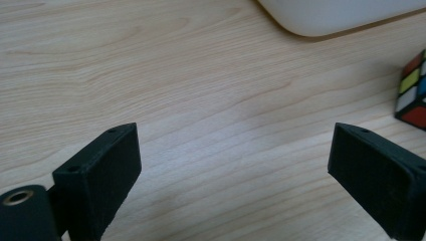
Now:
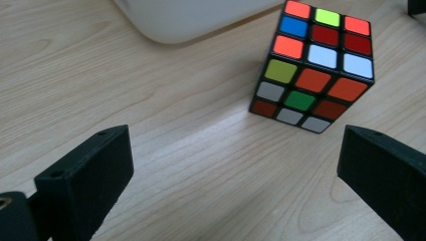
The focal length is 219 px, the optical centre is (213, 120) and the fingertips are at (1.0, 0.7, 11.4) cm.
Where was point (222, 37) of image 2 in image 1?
[356, 37]
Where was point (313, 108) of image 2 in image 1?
out of view
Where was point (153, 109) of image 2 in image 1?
[291, 99]
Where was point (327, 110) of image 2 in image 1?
out of view
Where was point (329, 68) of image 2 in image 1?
out of view
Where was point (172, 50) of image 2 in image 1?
[304, 43]
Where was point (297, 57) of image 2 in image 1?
out of view
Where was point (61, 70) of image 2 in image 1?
[200, 48]
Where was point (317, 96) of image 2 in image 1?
out of view
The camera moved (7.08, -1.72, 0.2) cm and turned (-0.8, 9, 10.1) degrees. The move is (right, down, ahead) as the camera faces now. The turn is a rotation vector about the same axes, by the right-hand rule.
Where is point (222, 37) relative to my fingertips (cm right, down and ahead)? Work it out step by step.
In image 1: (356, 37)
Lens distortion: small
Corrected for the turn = (356, 37) rotated by (0.8, -9, -10.1) degrees = (297, 21)
Disparity in x = 297 - 222 = 75 px
Pixels from centre = 297 - 213 = 84 px
Depth = (focal length * move right - pixels from centre * move ahead) / disparity = (219 * 7.08 - 84 * 0.2) / 75 = (1550.52 - 16.8) / 75 = 1533.72 / 75 = 20.4 cm
Right of the camera = (x - centre x) * depth / focal length = (222 - 213) * 20.4 / 219 = 0.8 cm
Down from the camera = (y - centre y) * depth / focal length = (37 - 120) * 20.4 / 219 = -7.7 cm
From the fingertips = (right, down, depth) - fingertips = (0.8, -7.7, 20.4) - (1.0, 0.7, 11.4) = (-0.2, -8.4, 9.0) cm
Between the fingers? no
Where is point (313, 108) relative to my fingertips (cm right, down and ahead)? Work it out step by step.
In image 1: out of view, so can't triangulate
Depth ~ 13.9 cm
Right of the camera = (x - centre x) * depth / focal length = (313 - 213) * 13.9 / 219 = 6.3 cm
Down from the camera = (y - centre y) * depth / focal length = (108 - 120) * 13.9 / 219 = -0.8 cm
From the fingertips = (right, down, depth) - fingertips = (6.3, -0.8, 13.9) - (1.0, 0.7, 11.4) = (5.3, -1.5, 2.5) cm
Between the fingers? no
